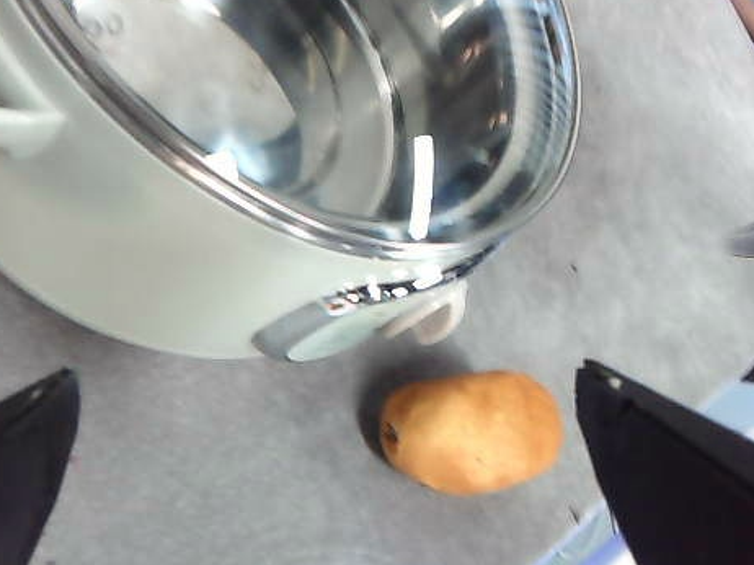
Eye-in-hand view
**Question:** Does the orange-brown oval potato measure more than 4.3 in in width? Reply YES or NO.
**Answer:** NO.

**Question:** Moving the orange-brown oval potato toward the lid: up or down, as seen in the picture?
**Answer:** Up.

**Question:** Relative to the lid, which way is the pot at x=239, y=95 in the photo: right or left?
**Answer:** Left.

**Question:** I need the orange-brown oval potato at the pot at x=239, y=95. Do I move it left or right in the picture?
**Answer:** Left.

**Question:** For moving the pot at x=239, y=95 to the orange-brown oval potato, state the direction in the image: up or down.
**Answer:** Down.

